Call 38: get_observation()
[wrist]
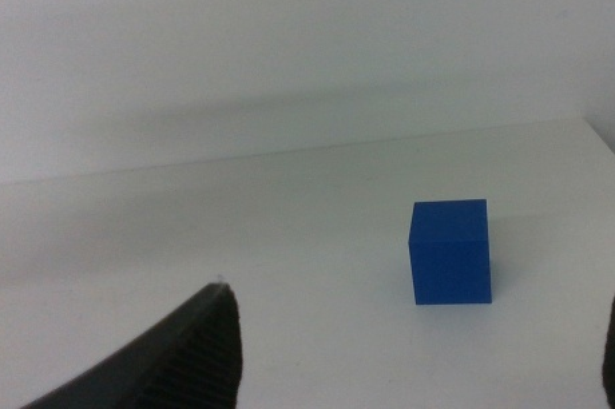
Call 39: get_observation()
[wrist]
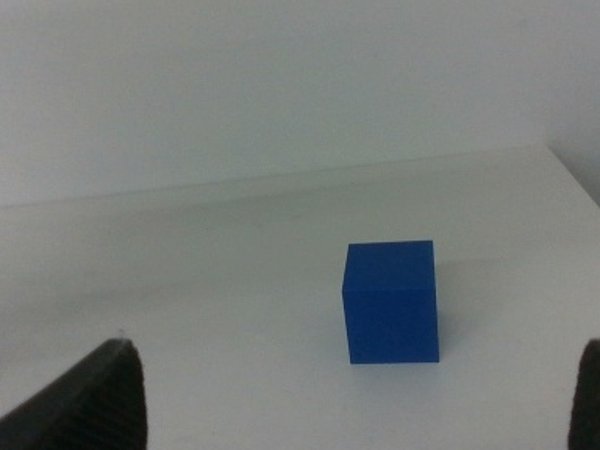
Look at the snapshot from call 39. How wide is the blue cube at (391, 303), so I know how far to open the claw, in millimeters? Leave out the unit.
48
